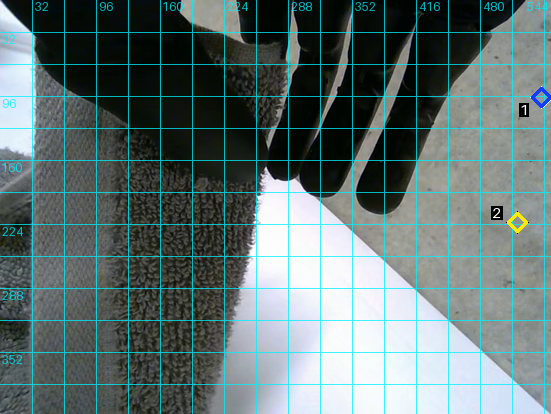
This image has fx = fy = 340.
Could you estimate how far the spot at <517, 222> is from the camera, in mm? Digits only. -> 491
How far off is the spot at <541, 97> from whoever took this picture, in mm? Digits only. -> 464
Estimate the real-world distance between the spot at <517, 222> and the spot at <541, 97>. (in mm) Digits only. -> 178
